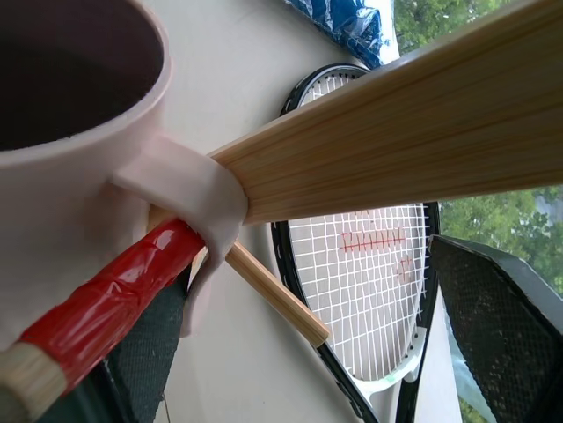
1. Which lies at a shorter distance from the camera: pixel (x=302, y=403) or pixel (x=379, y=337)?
Pixel (x=302, y=403).
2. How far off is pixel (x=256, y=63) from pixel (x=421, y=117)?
0.262 meters.
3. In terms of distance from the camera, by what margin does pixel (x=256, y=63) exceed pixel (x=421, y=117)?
0.234 meters.
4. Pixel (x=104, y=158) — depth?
0.065 meters.
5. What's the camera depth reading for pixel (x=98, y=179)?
0.068 meters.
